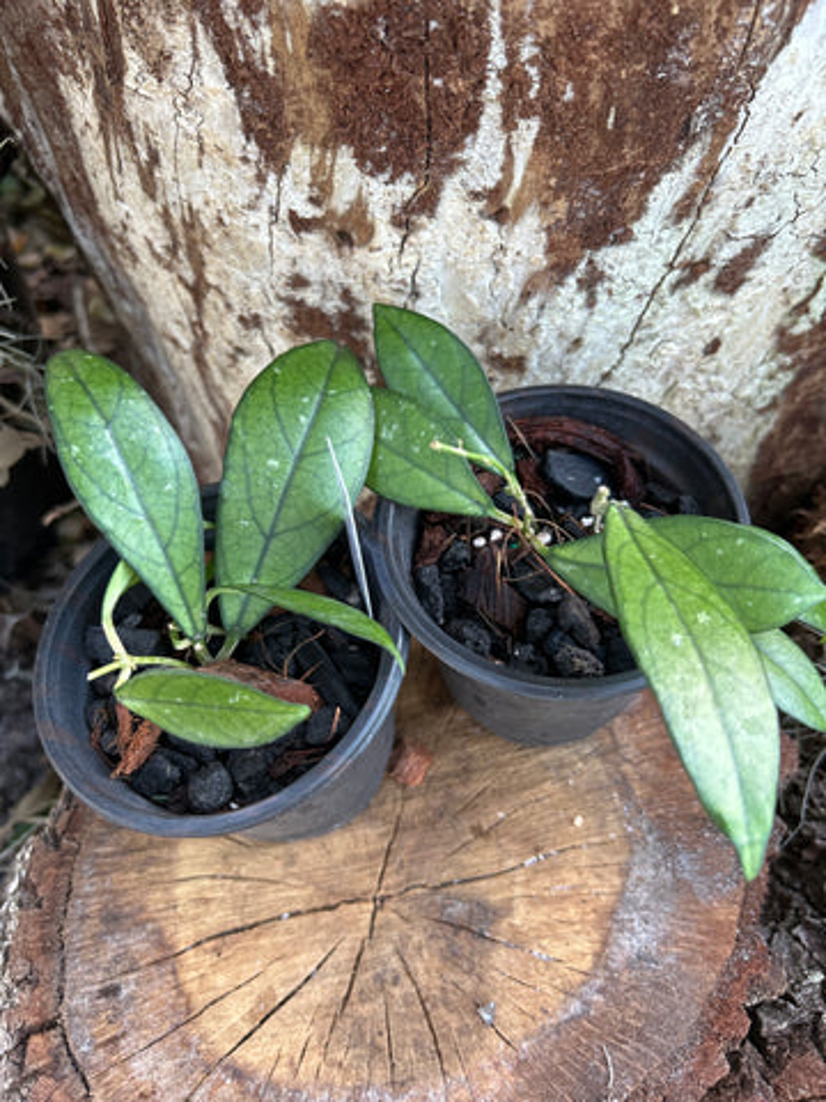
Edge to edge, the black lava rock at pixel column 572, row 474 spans 0.013 m.
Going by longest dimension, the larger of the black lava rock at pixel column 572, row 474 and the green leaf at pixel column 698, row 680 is the green leaf.
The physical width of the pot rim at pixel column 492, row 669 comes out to 0.091 m.
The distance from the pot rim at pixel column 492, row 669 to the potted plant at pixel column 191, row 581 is 0.085 m.
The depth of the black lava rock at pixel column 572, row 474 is 0.379 m.
